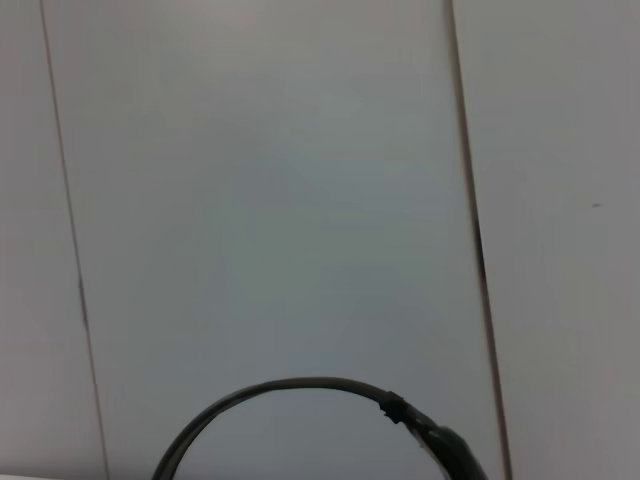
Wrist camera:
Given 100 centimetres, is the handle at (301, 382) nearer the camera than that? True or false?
True.
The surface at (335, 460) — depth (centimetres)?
48.6 centimetres.
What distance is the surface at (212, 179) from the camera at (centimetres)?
52.0 centimetres.
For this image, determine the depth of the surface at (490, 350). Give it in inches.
16.8 inches.
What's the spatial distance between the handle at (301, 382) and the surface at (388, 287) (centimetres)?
11.2 centimetres.
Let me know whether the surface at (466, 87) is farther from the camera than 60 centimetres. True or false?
False.
